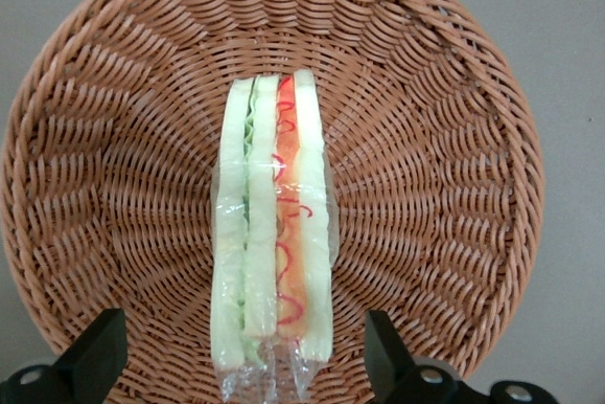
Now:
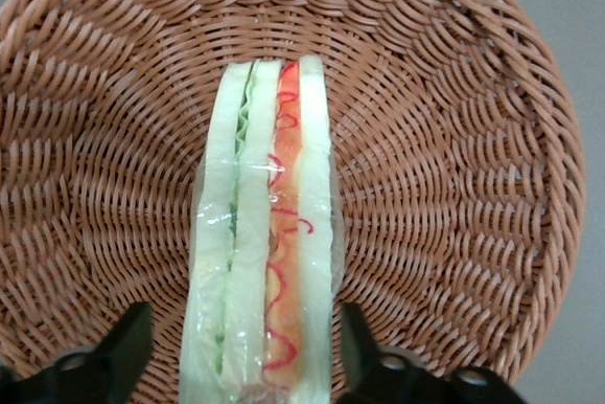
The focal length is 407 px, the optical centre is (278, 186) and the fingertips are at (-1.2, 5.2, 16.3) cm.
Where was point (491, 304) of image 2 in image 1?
[473, 276]
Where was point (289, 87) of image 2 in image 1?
[287, 97]
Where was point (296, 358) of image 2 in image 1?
[303, 314]
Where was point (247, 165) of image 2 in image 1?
[254, 164]
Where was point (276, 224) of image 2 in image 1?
[281, 211]
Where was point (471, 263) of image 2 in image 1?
[455, 242]
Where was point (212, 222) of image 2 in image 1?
[229, 211]
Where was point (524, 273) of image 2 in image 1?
[498, 247]
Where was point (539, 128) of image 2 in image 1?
[500, 120]
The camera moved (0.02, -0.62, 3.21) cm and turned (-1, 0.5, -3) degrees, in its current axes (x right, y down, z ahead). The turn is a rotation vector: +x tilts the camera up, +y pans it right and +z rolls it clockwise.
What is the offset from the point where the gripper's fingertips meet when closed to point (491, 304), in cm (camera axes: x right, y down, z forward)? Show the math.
In image 1: (473, 276)
Lens distortion: small
Without the rotation = (473, 276) rotated by (1, -0.5, 3) degrees = (463, 278)
Shift in x = 463 − 491 = -28 px
Pixels from centre = 463 − 278 = 185 px
Depth = (focal length × move right − pixels from centre × move ahead) ÷ shift = (407 × 0.02 − 185 × 3.21) ÷ (-28) = (8.14 − 593.85) ÷ (-28) = -585.71 ÷ (-28) = 20.9 cm
Right of the camera = (x − centre x) × depth ÷ focal length = (491 − 278) × 20.9 ÷ 407 = 10.9 cm
Down from the camera = (y − centre y) × depth ÷ focal length = (304 − 186) × 20.9 ÷ 407 = 6.1 cm
Offset = (right, down, depth) − fingertips = (10.9, 6.1, 20.9) − (-1.2, 5.2, 16.3) = (12.1, 0.9, 4.6) cm
Would closing now pinch that exact spot? no
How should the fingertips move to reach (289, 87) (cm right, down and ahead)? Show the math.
In image 1: (287, 97)
Lens distortion: small
Without the rotation = (287, 97) rotated by (1, -0.5, 3) degrees = (288, 90)
Shift in y = 90 − 87 = 3 px, too small to triangulate
Depth by eye ≈ 17.8 cm
Right of the camera = (x − centre x) × depth ÷ focal length = (289 − 278) × 17.8 ÷ 407 = 0.5 cm
Down from the camera = (y − centre y) × depth ÷ focal length = (87 − 186) × 17.8 ÷ 407 = -4.3 cm
Offset = (right, down, depth) − fingertips = (0.5, -4.3, 17.8) − (-1.2, 5.2, 16.3) = (1.7, -9.5, 1.5) cm
Would closing now pinch that exact spot? no
